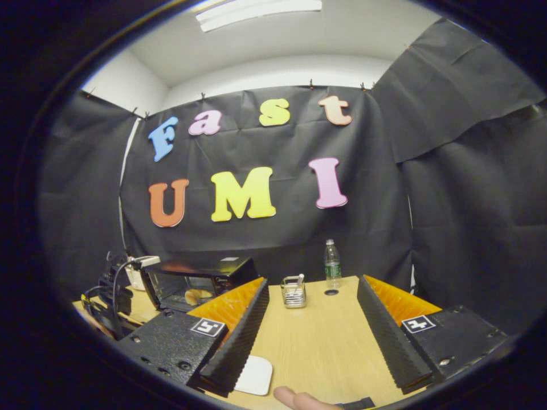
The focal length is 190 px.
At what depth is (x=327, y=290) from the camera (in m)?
0.603

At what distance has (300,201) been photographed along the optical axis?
937 millimetres

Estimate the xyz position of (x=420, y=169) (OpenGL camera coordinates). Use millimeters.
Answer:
(736, 219, -698)

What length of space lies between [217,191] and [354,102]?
1147 mm

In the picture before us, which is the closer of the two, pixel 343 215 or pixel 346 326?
pixel 346 326

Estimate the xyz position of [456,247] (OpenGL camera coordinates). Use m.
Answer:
(0.751, -0.209, -0.455)

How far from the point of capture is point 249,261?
572 mm

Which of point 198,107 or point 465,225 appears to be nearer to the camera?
point 465,225

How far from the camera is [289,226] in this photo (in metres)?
0.915

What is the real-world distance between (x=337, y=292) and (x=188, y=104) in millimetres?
1648

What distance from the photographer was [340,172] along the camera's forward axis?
0.931 m

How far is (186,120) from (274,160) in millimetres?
783

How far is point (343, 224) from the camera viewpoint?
89.4 centimetres

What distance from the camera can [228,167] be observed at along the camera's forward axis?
40.17 inches

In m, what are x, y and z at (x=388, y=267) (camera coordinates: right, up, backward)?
(0.588, -0.379, -0.772)

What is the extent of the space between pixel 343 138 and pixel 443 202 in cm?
69.6

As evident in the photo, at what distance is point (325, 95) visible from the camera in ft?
3.477

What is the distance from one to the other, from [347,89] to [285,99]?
1.660ft

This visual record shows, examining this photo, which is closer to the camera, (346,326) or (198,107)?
(346,326)

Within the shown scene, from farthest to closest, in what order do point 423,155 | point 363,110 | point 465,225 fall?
point 363,110
point 423,155
point 465,225

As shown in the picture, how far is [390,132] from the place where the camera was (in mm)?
916

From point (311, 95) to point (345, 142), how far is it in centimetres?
51.1

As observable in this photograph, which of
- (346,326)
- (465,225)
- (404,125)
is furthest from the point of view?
(404,125)
